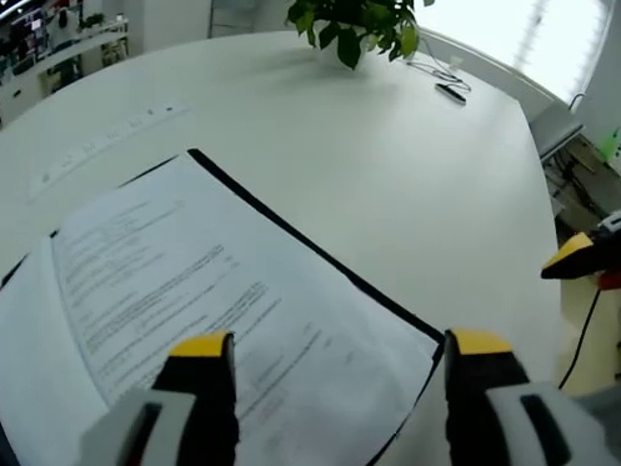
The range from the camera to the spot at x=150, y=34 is 1567 mm.
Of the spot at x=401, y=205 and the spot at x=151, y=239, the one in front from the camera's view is the spot at x=151, y=239.
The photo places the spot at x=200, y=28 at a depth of 1958 mm.
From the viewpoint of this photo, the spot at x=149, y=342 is 136 mm away.
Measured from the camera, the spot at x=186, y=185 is 232 mm away.
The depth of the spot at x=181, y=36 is 1861 mm.
